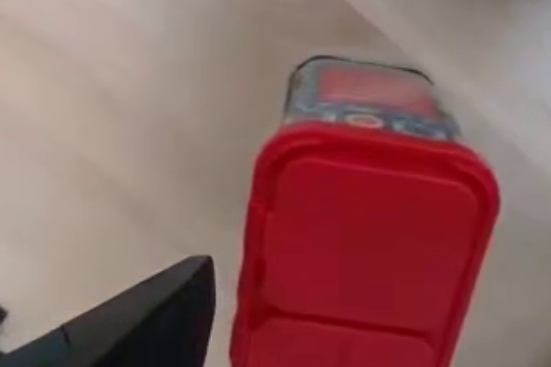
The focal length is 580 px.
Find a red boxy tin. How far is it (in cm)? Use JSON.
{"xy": [373, 209], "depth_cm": 10.9}
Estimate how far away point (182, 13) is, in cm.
17.4
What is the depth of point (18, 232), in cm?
20.3
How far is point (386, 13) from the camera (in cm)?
17.3
